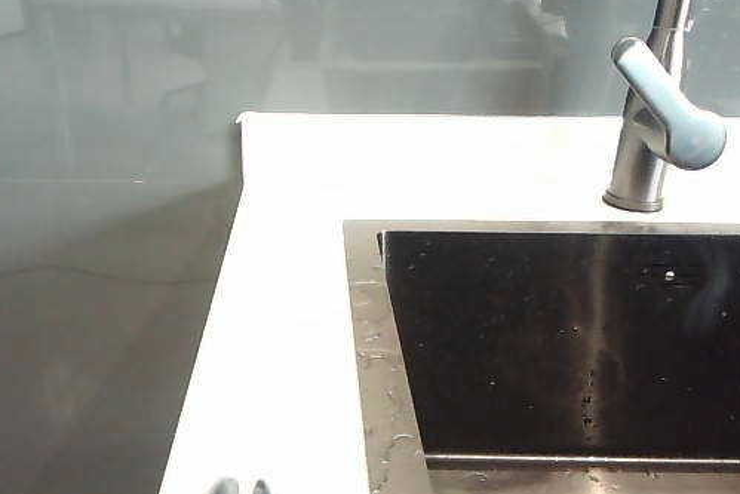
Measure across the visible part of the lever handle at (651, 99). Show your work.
Actual size ~ 9.8 cm
Endpoints: (614, 63), (712, 160)
Size in the image = sqrt((712 - 614)**2 + (160 - 63)**2) = 138 px
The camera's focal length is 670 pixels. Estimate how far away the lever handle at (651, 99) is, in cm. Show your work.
Distance = focal length * actual size / size in the image = 670 * 9.8 / 138 = 47.6 cm
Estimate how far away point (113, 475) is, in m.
0.798
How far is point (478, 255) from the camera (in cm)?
49.5
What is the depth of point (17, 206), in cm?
65.9
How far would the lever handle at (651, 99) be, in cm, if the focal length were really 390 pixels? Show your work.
Distance = focal length * actual size / size in the image = 390 * 9.8 / 138 = 27.7 cm
